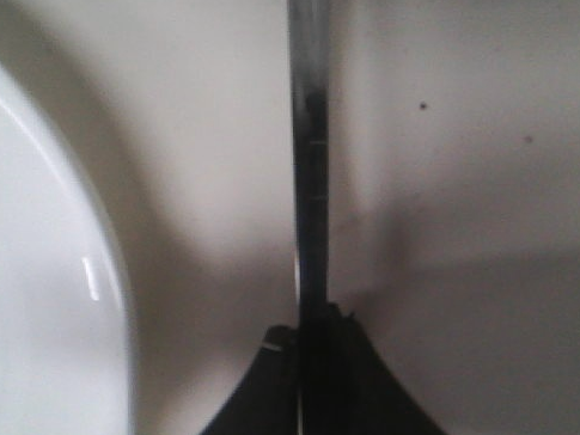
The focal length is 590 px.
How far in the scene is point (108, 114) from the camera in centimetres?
13.0

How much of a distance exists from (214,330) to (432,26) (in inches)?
3.16

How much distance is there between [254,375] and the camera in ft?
0.304

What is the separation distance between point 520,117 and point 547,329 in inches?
1.76

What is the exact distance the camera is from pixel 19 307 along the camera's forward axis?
140 mm

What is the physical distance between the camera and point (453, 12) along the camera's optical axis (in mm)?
118

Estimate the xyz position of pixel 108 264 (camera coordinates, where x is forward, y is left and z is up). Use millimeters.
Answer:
(127, 39, -10)

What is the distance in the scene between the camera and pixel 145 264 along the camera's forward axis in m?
0.134

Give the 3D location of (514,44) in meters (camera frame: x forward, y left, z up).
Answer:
(0.117, -0.045, 0.035)

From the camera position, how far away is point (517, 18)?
0.116 m

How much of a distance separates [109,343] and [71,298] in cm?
1.3

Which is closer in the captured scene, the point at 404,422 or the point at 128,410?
the point at 404,422

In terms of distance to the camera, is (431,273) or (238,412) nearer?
(238,412)

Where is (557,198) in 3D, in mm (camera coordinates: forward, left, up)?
(120, -55, 4)

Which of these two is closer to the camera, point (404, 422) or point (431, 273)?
point (404, 422)

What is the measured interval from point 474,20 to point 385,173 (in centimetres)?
3.5

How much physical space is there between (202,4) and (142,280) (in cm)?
6.2

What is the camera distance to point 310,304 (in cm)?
12.5

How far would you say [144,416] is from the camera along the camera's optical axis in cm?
14.0

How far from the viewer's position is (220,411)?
84 millimetres

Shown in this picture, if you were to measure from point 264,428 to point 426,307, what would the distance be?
5.9 cm
